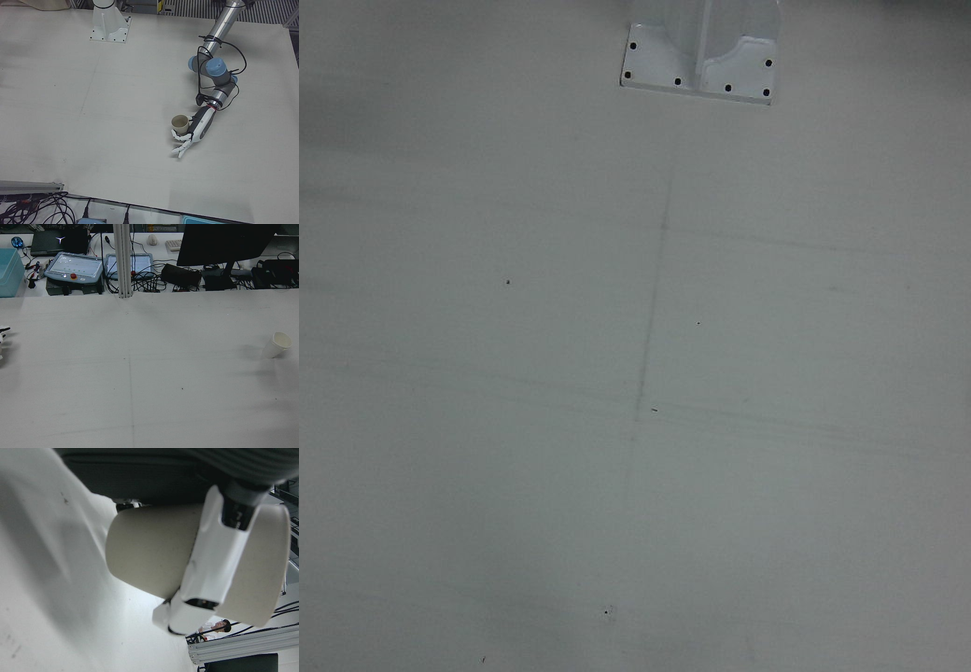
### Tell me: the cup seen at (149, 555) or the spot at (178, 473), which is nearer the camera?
spot at (178, 473)

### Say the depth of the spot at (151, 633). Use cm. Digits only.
32.5

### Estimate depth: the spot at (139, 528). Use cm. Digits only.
11.4

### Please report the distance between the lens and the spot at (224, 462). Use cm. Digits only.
6.0

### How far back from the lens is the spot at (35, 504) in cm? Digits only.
13.6

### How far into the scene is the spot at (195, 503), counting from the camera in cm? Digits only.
10.8

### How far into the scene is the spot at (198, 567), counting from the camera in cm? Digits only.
8.2

